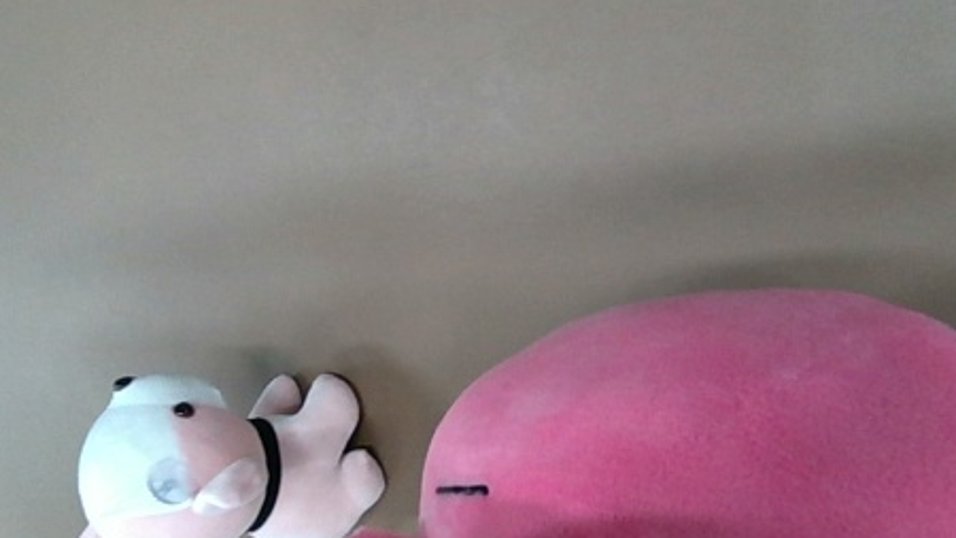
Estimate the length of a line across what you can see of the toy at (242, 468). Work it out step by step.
Real span ≈ 18.5 cm
Endpoints: (79, 468), (379, 468)
Apparent span = 379 - 79 = 300 px
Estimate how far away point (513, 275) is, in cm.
46.4
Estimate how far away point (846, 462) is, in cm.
19.8
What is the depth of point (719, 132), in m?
0.378
